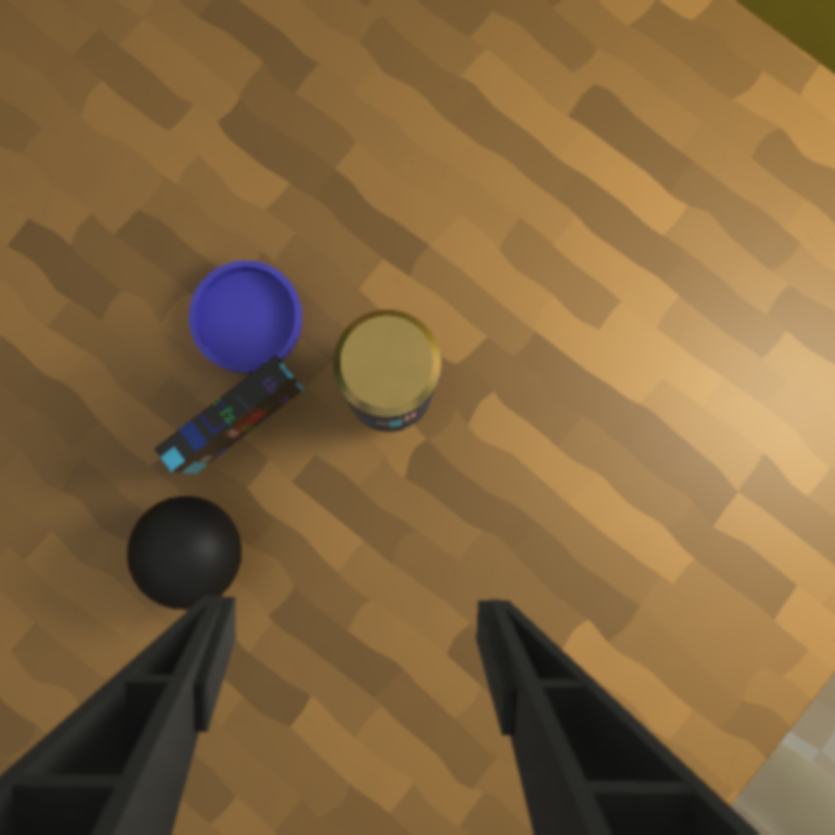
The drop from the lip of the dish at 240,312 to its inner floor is 1.1 cm.
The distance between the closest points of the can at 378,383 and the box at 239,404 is 2.7 cm.
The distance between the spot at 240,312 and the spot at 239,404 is 9.2 cm.
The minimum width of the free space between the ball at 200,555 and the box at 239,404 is 1.4 cm.
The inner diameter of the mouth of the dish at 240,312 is 6.2 cm.
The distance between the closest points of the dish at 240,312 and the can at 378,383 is 3.9 cm.
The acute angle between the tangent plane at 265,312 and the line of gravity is 90 deg.
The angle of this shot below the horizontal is 85 deg.
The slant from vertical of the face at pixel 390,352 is 90 deg.
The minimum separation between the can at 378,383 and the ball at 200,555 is 9.6 cm.
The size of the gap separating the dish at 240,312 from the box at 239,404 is 0.6 cm.
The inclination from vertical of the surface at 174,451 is 89 deg.
